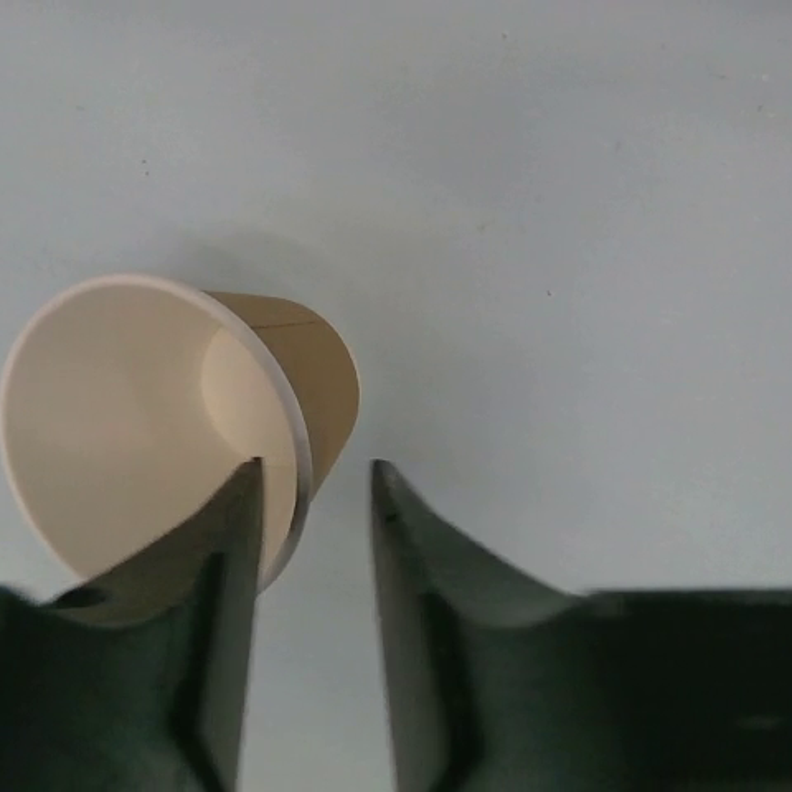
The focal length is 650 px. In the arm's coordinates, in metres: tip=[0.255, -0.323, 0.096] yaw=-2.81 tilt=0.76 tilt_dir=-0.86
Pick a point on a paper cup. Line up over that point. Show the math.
Paper cup: at (146, 421)
Spot straight below the gripper: (314, 477)
Gap right in the picture: about -0.078 m
Gap up in the picture: about -0.002 m
Picture right, in the arm's axes = (cos(yaw), sin(yaw)) = (cos(-2.81), sin(-2.81)) = (-0.946, -0.326)
Picture up, in the arm's axes = (-sin(yaw), cos(yaw)) = (0.326, -0.946)
Move = gap right * picture right + gap up * picture up = -0.078 * (-0.946, -0.326) + (-0.002) * (0.326, -0.946) = (0.073, 0.027) m
Target = tip + move = (0.255, -0.323) + (0.073, 0.027) = (0.328, -0.296) m
Distance to move = sqrt(0.073^2 + 0.027^2) = 0.078 m
Lined up before the move (within 0.02 m)? 0.078 >= 0.02, so no
